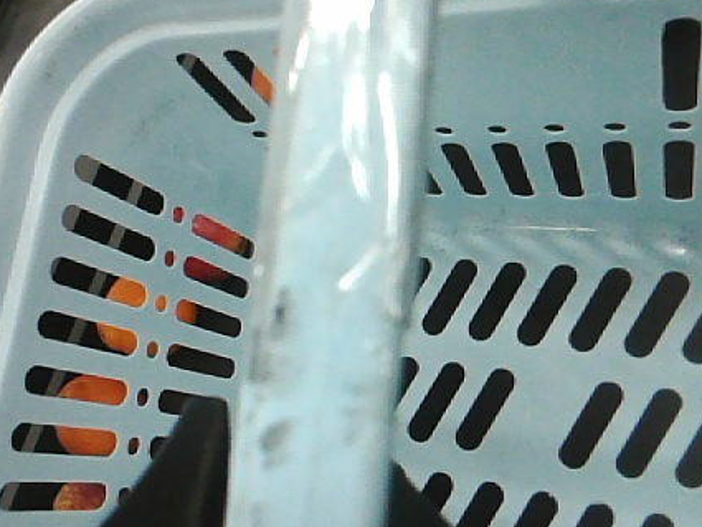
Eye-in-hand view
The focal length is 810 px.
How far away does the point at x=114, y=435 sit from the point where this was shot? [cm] Roughly 28.7 centimeters from the viewpoint.
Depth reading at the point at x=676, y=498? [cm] The depth is 28.1 centimeters.
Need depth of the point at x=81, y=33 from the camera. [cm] It's 22.1 centimeters away.
